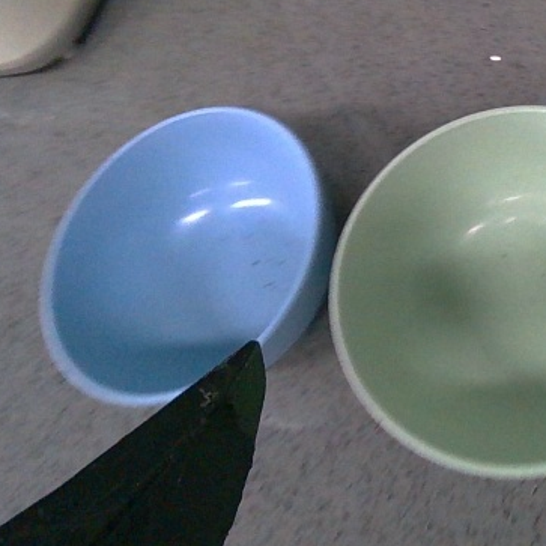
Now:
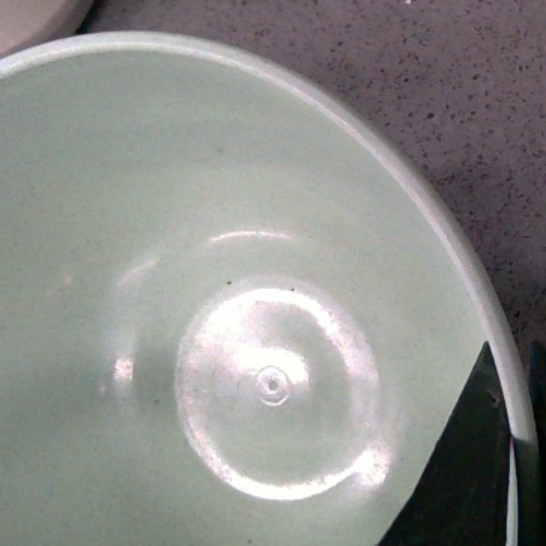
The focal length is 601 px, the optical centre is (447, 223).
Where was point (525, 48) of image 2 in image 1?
[388, 24]
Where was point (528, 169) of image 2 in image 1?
[385, 104]
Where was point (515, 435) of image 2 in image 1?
on the gripper
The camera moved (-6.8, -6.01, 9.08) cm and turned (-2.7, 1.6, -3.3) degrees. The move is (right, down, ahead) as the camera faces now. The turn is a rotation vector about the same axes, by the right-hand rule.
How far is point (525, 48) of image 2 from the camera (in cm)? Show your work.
Match in image 1: (388, 24)
Lens distortion: small
Without the rotation = (388, 24) rotated by (2.7, -1.6, 3.3) degrees = (382, -12)
Disparity in x = 382 − 525 = -143 px
Pixels from centre = 382 − 447 = -65 px
Depth = (focal length × move right − pixels from centre × move ahead) ÷ disparity = (601 × (-6.8) − (-65) × 9.08) ÷ (-143) = (-4086.8 − (-590.2)) ÷ (-143) = -3496.6 ÷ (-143) = 24.5 cm
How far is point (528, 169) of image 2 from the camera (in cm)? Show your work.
Match in image 1: (385, 104)
Lens distortion: small
Without the rotation = (385, 104) rotated by (2.7, -1.6, 3.3) degrees = (375, 70)
Disparity in x = 375 − 528 = -153 px
Pixels from centre = 375 − 447 = -72 px
Depth = (focal length × move right − pixels from centre × move ahead) ÷ disparity = (601 × (-6.8) − (-72) × 9.08) ÷ (-153) = (-4086.8 − (-653.76)) ÷ (-153) = -3433.04 ÷ (-153) = 22.4 cm
